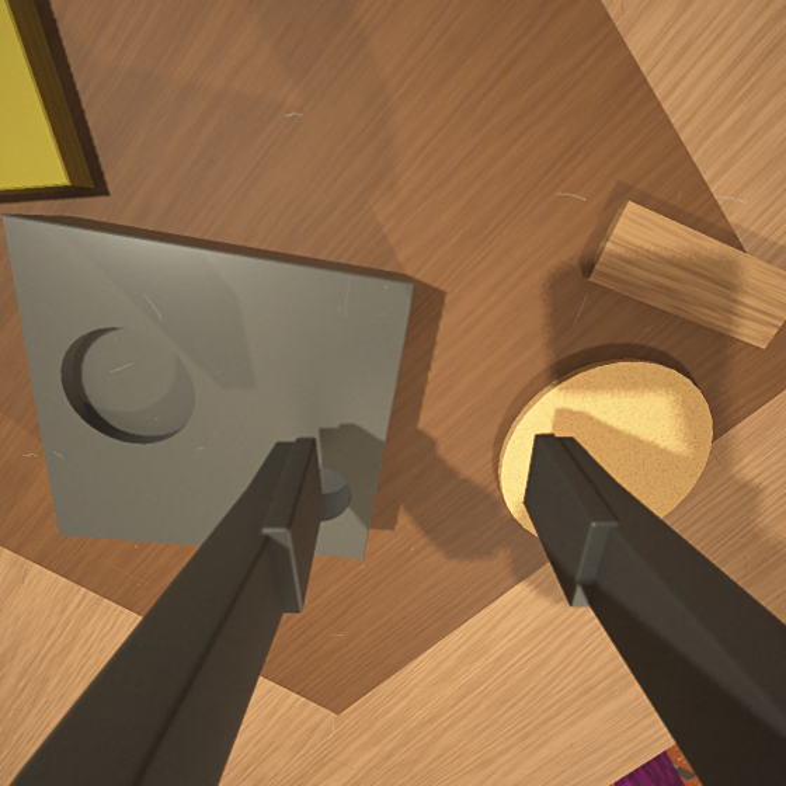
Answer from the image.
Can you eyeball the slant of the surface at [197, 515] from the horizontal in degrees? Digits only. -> 0
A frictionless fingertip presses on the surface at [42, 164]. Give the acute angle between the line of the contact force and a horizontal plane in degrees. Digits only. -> 90
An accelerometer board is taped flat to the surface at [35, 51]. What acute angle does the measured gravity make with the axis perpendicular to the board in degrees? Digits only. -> 90
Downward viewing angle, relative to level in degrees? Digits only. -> 67
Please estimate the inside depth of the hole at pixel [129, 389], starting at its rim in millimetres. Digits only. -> 6
